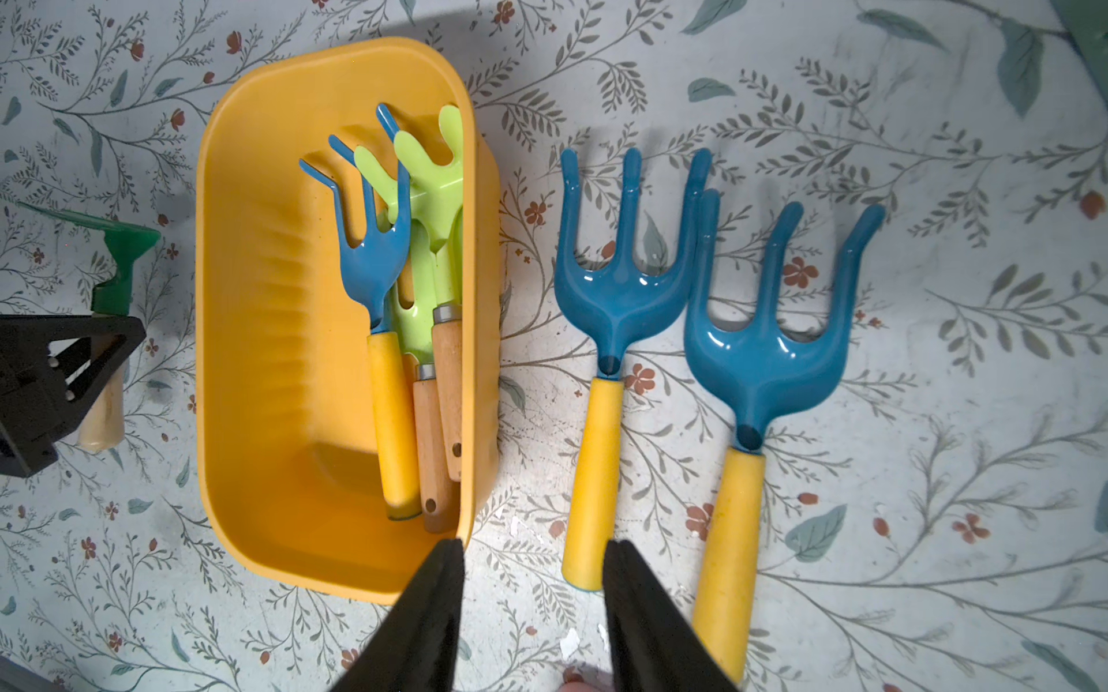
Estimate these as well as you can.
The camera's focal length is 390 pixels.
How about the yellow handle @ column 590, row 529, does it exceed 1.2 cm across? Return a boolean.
True
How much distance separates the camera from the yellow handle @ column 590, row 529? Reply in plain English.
Estimated at 20 cm.
